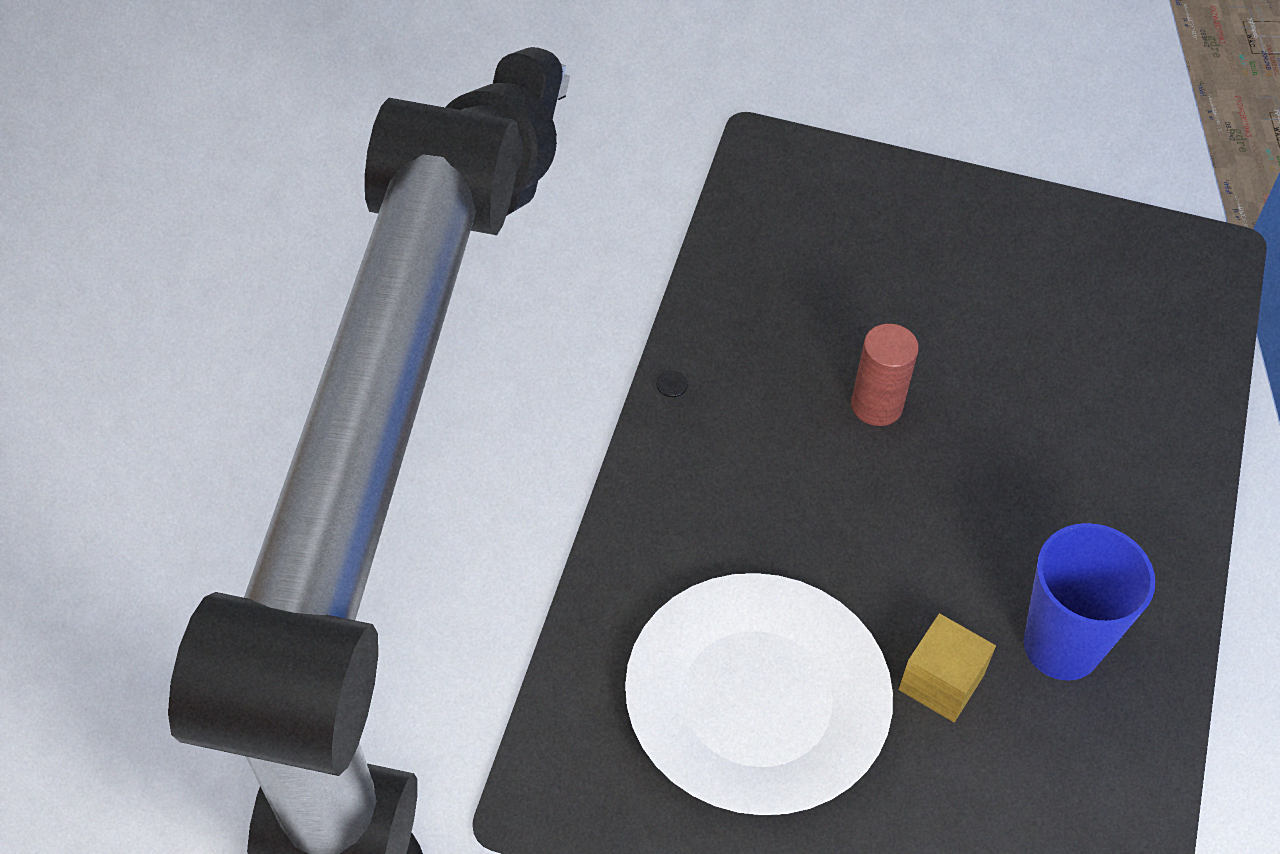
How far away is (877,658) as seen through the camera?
1.20 meters

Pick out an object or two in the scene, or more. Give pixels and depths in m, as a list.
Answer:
- coin (672, 384): 1.338 m
- block (946, 667): 1.168 m

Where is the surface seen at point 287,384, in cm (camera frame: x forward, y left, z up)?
(133.2, 25.6, 3.1)

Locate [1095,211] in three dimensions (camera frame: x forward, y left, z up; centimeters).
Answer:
(145.3, -36.1, 17.1)

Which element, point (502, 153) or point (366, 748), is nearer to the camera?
point (502, 153)

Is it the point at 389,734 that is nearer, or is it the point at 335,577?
the point at 335,577

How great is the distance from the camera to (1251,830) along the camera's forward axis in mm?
1159

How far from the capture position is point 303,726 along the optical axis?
0.81 metres

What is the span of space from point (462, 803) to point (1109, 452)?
527 millimetres

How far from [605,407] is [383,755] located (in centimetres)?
30.9

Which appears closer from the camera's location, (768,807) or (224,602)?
(224,602)

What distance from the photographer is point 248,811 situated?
3.749 ft

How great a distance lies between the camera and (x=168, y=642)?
120.8 cm

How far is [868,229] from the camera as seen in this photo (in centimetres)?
143.3

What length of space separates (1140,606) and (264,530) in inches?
22.99

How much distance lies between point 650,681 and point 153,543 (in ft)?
1.17

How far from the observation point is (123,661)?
119.9 cm

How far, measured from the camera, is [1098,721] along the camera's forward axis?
3.924 ft
